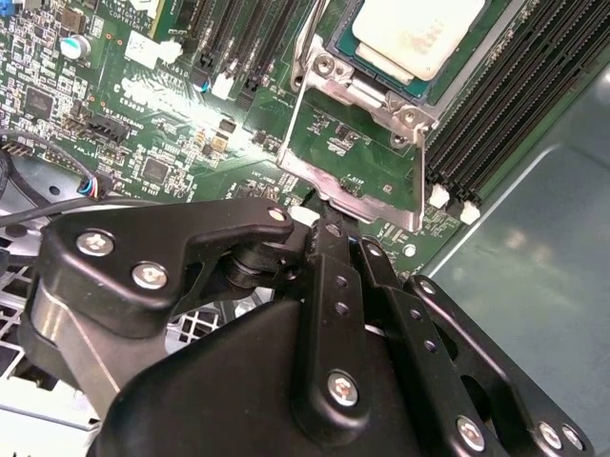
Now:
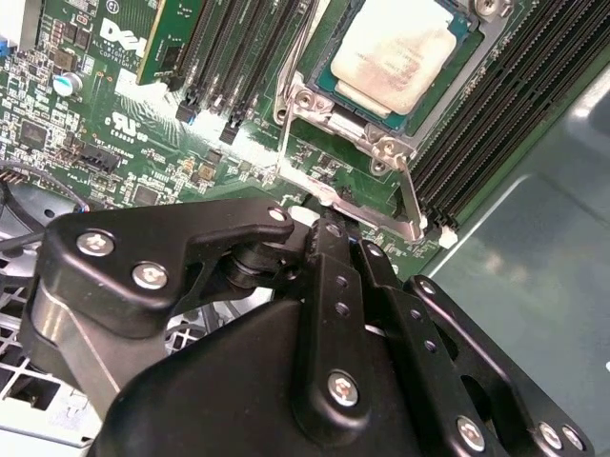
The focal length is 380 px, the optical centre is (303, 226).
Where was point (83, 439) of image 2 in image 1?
[91, 421]
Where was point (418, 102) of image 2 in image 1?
[442, 68]
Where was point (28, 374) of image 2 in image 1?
hidden
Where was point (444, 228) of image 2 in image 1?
[466, 203]
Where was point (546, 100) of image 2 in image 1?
[576, 66]
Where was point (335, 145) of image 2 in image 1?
[353, 115]
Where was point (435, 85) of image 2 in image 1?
[460, 49]
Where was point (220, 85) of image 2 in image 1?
[236, 48]
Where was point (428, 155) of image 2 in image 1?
[450, 126]
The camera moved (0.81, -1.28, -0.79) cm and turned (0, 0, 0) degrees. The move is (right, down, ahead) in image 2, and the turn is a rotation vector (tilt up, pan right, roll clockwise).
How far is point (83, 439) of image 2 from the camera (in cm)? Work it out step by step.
Same point in image 1: (91, 421)
Lens distortion: small
Without the rotation = (91, 421) rotated by (0, 0, 0) degrees = (91, 421)
Disparity in y = 421 - 439 = -18 px
Pixels from centre = 421 - 226 = 195 px
Depth = (focal length * move down - pixels from centre * move ahead) / disparity = (380 * (-1.28) - 195 * (-0.79)) / (-18) = (-486.4 - (-154.05)) / (-18) = -332.35 / (-18) = 18.5 cm
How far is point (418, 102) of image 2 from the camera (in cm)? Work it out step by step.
Same point in image 1: (442, 68)
Lens distortion: small
Without the rotation = (442, 68) rotated by (0, 0, 0) degrees = (442, 68)
Disparity in y = 68 - 102 = -34 px
Pixels from centre = 68 - 226 = -158 px
Depth = (focal length * move down - pixels from centre * move ahead) / disparity = (380 * (-1.28) - (-158) * (-0.79)) / (-34) = (-486.4 - 124.82) / (-34) = -611.22 / (-34) = 18.0 cm
